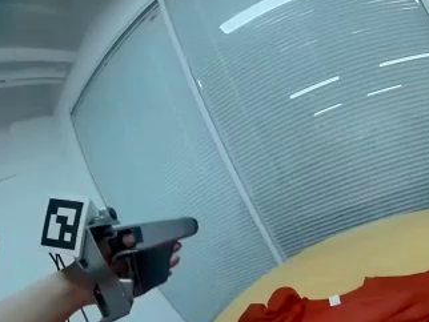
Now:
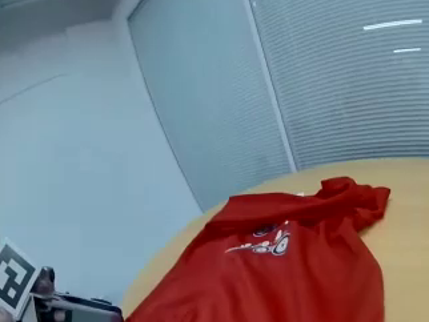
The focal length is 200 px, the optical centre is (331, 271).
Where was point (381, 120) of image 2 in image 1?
[354, 180]
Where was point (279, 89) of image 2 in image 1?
[240, 169]
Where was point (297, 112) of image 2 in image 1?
[265, 189]
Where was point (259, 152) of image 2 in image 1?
[230, 239]
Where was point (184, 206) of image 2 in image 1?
[157, 311]
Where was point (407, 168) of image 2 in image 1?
[411, 226]
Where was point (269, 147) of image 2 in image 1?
[241, 231]
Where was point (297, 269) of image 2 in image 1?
out of view
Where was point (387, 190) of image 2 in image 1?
out of view
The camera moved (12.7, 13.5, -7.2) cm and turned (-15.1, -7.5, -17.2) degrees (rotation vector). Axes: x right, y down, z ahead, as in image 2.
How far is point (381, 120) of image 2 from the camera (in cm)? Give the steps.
In image 1: (354, 180)
Lens distortion: too large to triangulate
Depth by eye ≈ 77.5 cm
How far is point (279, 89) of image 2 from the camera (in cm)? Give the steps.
In image 1: (240, 169)
Lens distortion: too large to triangulate
Depth by eye ≈ 78.8 cm
